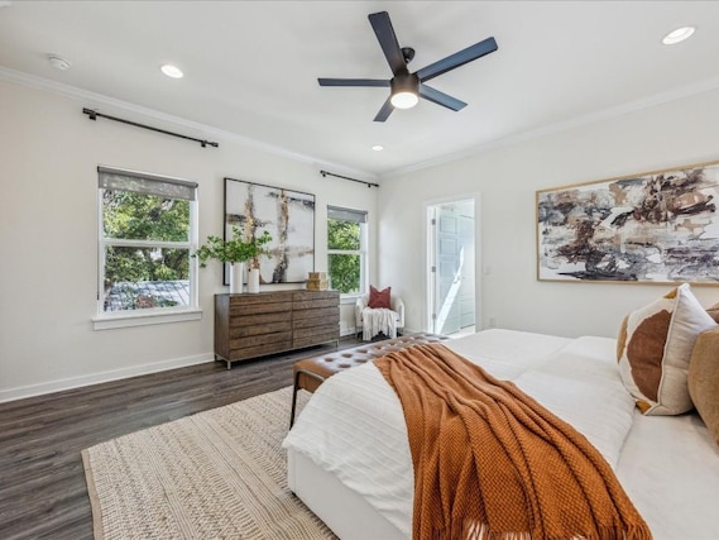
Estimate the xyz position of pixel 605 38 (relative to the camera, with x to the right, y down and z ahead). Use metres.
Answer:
(1.73, -1.63, 2.22)

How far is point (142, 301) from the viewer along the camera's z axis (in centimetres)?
337

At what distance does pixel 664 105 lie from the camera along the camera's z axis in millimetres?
2932

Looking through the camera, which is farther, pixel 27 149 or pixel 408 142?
pixel 408 142

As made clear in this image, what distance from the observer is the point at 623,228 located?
3.13 metres

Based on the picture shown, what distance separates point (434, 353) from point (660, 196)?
2.89 m

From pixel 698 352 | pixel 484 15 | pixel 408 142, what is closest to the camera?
pixel 698 352

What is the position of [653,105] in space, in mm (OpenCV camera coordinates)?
(2780, -1551, 2979)

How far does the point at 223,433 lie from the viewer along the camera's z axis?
84.3 inches

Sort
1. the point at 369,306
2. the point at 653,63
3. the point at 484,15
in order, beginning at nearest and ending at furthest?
1. the point at 484,15
2. the point at 653,63
3. the point at 369,306

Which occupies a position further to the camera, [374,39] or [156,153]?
[156,153]

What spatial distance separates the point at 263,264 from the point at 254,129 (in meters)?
1.65

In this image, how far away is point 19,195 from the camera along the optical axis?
2712 millimetres

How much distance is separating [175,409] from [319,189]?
3.41 meters

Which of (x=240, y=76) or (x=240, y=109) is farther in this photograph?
(x=240, y=109)

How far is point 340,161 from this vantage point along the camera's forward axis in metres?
4.91

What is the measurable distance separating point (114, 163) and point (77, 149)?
10.9 inches

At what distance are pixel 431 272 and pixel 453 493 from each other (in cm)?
425

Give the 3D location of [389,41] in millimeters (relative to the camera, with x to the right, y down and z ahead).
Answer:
(183, -1383, 1924)

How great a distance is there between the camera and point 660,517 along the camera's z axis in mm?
710

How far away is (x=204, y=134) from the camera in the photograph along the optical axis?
371 centimetres

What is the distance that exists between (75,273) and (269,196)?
218 cm

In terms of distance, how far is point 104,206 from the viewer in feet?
10.4
